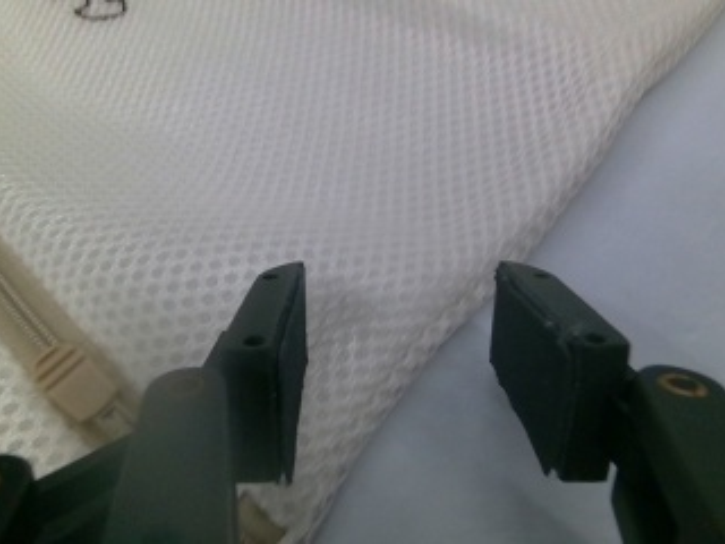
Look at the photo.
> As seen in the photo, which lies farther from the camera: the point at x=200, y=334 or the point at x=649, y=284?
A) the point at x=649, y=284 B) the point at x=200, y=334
A)
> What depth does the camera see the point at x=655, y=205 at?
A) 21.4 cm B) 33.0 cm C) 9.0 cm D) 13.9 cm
D)
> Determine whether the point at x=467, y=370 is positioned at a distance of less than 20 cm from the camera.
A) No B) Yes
B)
